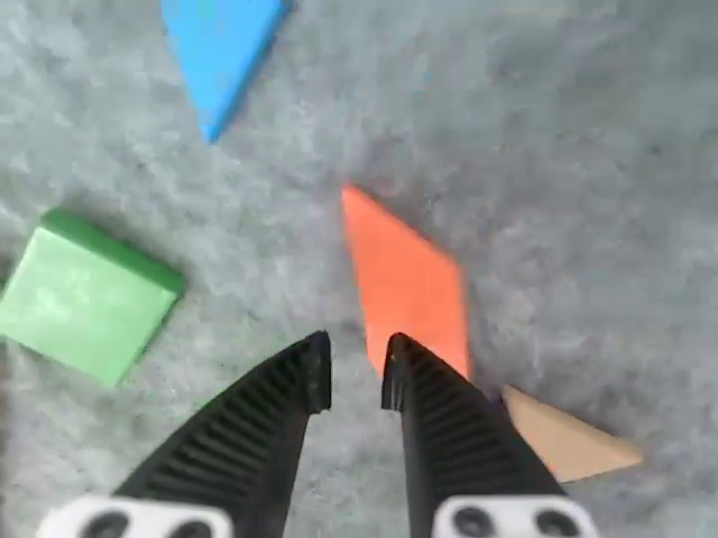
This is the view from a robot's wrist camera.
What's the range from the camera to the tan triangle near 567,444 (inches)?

Around 5.7 inches

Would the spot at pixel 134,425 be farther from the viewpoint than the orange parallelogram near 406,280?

Yep

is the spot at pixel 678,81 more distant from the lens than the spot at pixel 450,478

Yep

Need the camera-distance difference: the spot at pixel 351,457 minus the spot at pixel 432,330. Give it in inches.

Around 0.8 inches

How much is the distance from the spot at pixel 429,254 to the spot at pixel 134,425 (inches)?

Around 4.1 inches

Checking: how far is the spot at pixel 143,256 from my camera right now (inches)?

Around 5.1 inches

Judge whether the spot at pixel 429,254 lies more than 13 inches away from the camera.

Nope

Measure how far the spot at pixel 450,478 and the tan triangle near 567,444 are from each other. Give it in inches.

Around 3.1 inches

